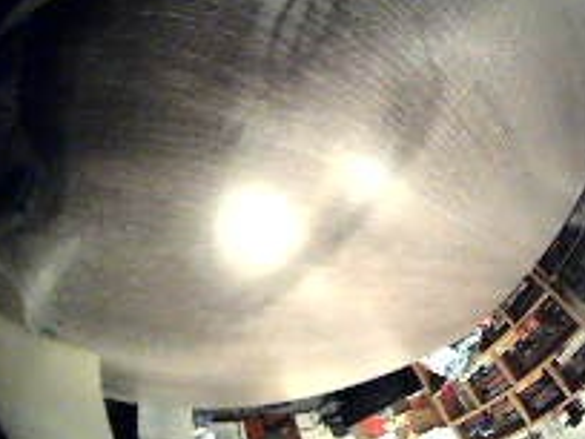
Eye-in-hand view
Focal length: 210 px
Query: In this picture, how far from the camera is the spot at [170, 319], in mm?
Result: 98
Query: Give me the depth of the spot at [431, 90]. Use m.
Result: 0.06
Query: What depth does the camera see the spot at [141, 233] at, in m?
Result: 0.07
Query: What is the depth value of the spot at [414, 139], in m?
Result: 0.07
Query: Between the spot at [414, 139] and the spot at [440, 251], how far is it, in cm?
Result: 8
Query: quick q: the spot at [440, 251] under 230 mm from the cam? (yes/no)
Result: Yes
